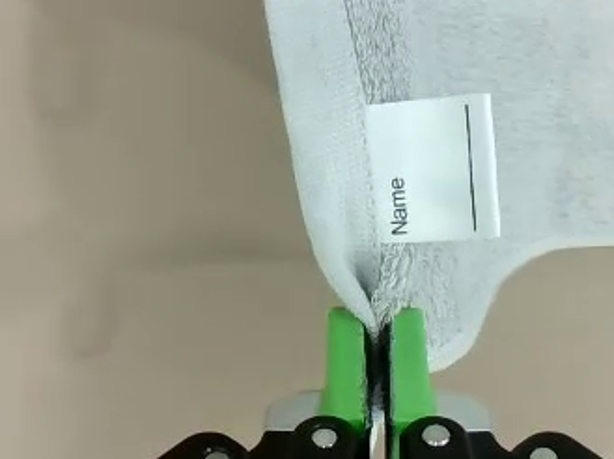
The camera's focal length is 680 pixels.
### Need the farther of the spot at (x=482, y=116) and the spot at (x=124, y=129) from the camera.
spot at (x=124, y=129)

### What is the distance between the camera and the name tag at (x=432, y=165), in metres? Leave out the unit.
0.130

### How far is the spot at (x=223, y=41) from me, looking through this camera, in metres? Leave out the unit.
0.218

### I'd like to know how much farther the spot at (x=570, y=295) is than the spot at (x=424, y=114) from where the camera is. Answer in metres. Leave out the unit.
0.158

